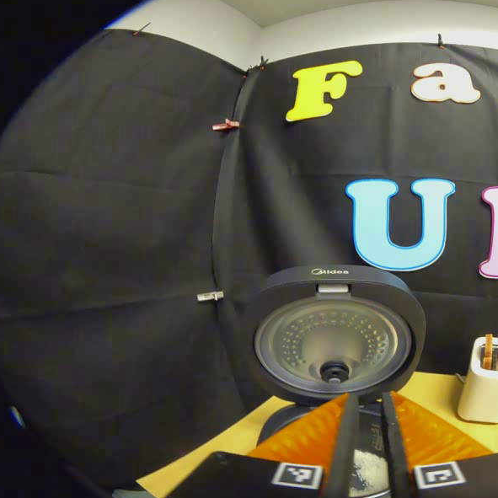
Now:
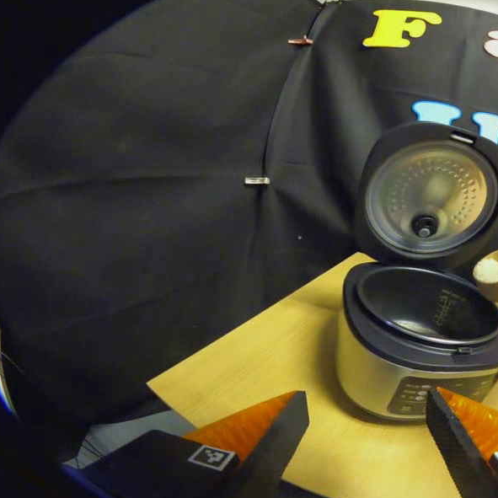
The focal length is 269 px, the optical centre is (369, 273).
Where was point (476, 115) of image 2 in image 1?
[415, 185]
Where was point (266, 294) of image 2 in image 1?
[244, 401]
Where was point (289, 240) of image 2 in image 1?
hidden
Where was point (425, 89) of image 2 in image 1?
[357, 165]
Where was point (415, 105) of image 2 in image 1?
[349, 188]
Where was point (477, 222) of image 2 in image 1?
[397, 357]
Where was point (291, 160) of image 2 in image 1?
[241, 269]
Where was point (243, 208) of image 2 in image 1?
[201, 325]
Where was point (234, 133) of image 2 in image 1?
[176, 249]
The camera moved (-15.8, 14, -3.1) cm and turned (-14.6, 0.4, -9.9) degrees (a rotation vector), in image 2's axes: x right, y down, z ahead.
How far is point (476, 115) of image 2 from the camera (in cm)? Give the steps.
Match in image 1: (415, 185)
Lens distortion: too large to triangulate
Depth: about 69.4 cm
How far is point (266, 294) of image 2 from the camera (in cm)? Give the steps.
Match in image 1: (244, 401)
Lens distortion: too large to triangulate
Depth: about 102.4 cm
